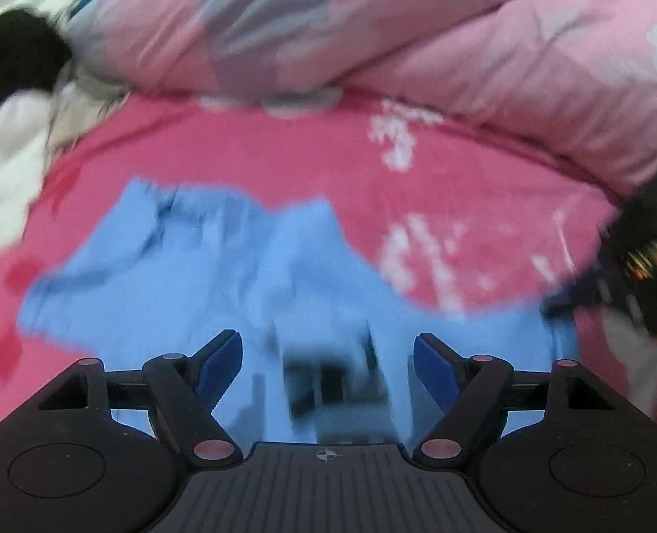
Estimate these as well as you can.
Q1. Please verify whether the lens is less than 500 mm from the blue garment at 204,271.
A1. Yes

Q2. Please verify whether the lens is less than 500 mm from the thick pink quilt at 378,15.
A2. Yes

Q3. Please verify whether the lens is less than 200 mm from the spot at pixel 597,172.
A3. No

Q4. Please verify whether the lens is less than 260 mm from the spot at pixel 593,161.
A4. No

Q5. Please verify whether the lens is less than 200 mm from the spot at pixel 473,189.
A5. No

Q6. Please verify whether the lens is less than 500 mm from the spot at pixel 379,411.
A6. Yes

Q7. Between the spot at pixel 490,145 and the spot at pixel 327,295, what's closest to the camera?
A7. The spot at pixel 327,295

